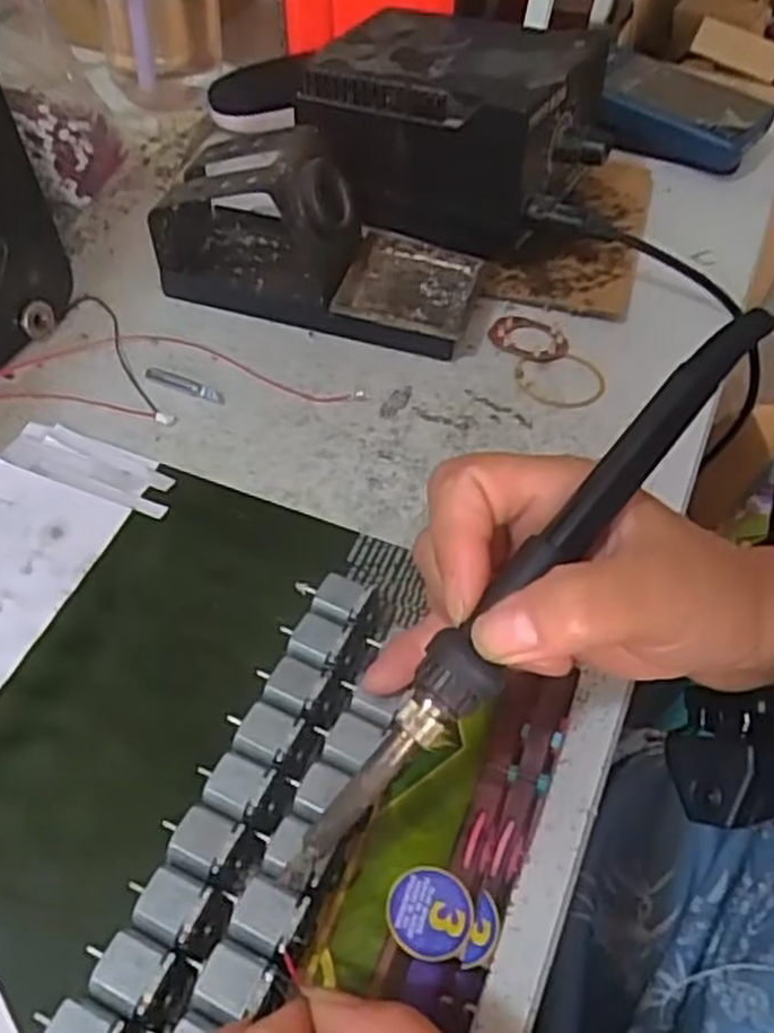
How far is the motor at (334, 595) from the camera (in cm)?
32.0
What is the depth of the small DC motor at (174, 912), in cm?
24.8
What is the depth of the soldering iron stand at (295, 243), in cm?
44.0
